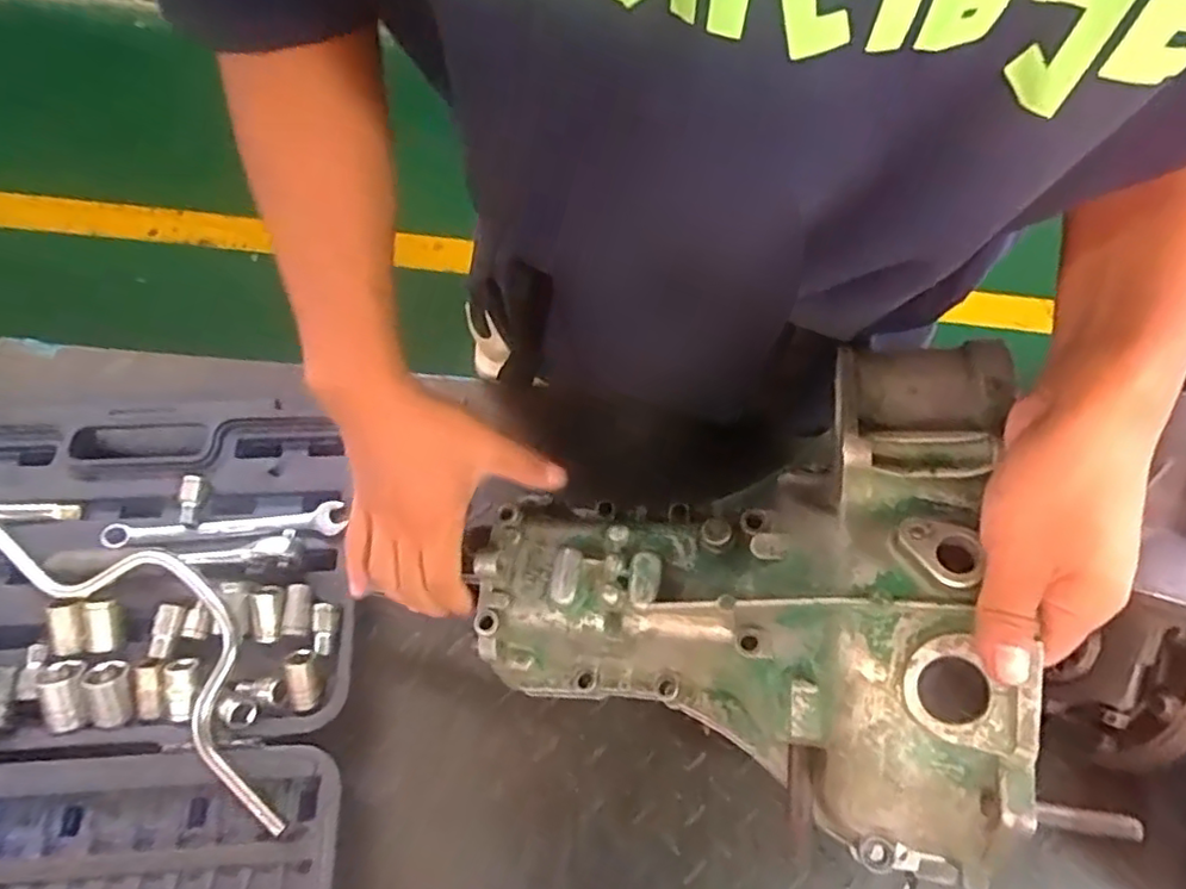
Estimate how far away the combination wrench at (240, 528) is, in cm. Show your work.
Edges: (102, 531), (348, 518)
True size across the line of sight: about 20.6 cm
Size in pixels = sqrt((348 - 102)^2 + (531 - 518)^2) = 246 px
Focal length: about 710 px
Distance from the camera = focal length * true size / size in pixels = 710 * 20.6 / 246 = 59.5 cm
